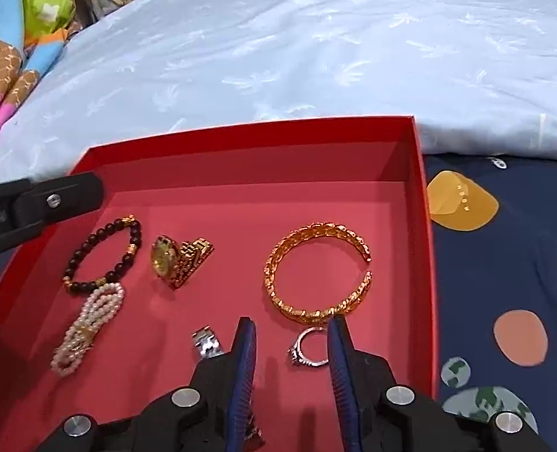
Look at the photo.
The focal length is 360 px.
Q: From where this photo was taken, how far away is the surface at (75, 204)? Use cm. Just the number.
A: 13.9
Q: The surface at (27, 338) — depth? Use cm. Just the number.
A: 19.2
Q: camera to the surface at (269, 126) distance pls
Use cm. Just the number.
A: 21.1
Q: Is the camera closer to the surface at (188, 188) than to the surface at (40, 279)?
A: no
